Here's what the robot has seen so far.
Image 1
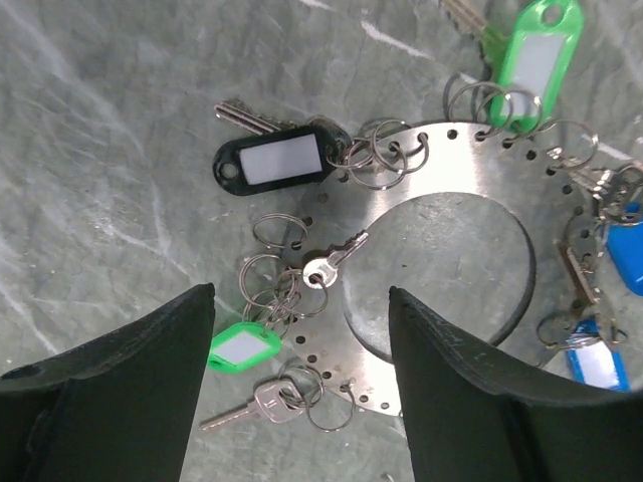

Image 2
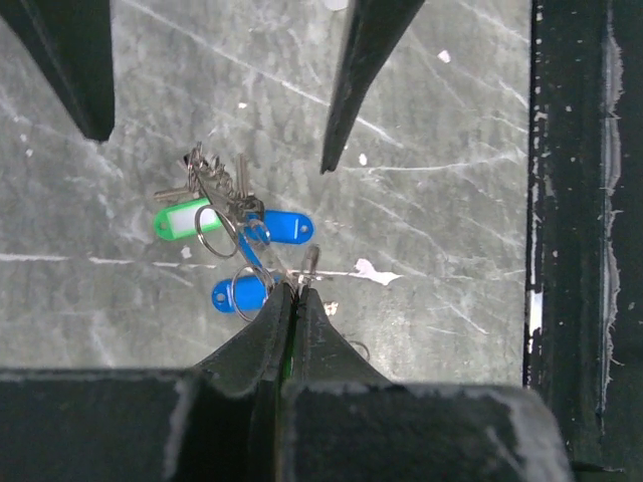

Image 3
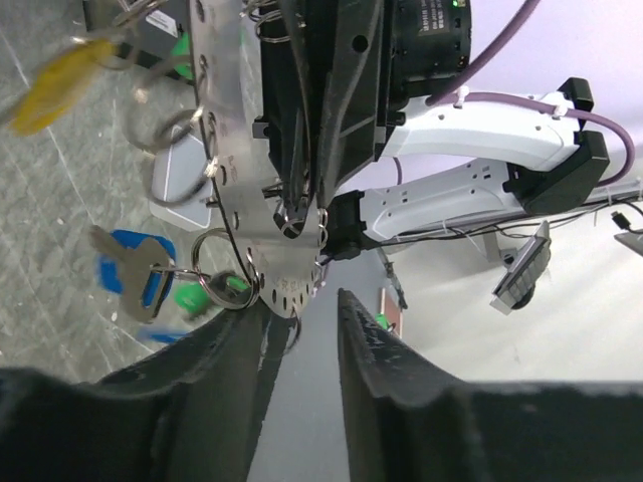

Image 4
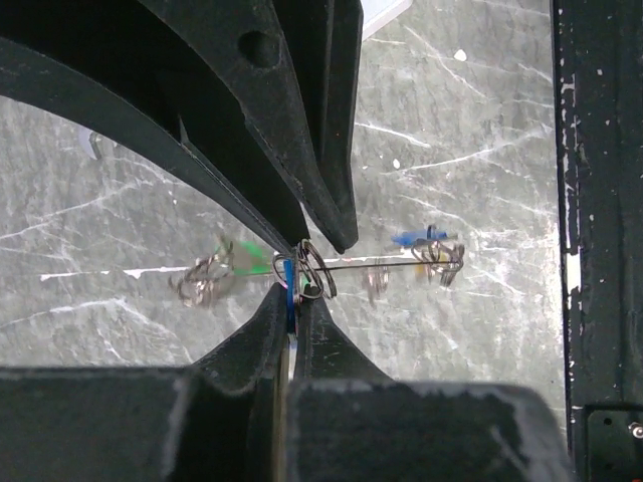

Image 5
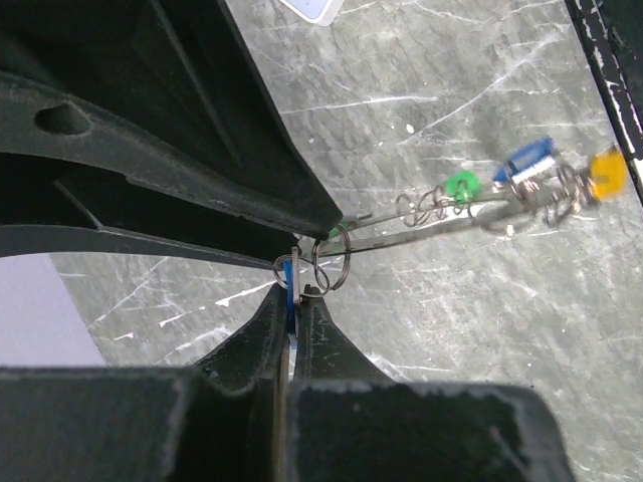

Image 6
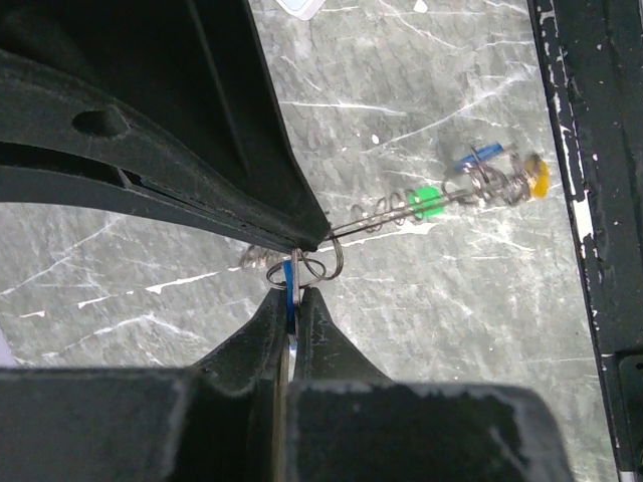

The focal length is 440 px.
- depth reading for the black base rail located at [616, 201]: 332 millimeters
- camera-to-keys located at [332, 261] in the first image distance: 186 millimeters
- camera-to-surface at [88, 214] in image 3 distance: 383 millimeters
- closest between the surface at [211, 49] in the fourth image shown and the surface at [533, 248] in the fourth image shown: The surface at [211, 49] in the fourth image shown
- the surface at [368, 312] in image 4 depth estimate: 412 millimeters
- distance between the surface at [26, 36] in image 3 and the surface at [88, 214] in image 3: 157 millimeters
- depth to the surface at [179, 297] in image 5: 552 millimeters
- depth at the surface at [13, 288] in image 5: 598 millimeters
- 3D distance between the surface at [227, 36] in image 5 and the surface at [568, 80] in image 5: 286 millimeters
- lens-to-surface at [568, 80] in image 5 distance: 315 millimeters
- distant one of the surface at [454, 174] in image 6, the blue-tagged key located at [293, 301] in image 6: The surface at [454, 174] in image 6
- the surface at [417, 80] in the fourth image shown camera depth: 385 millimeters
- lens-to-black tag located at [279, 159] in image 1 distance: 169 millimeters
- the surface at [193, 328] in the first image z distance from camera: 126 millimeters
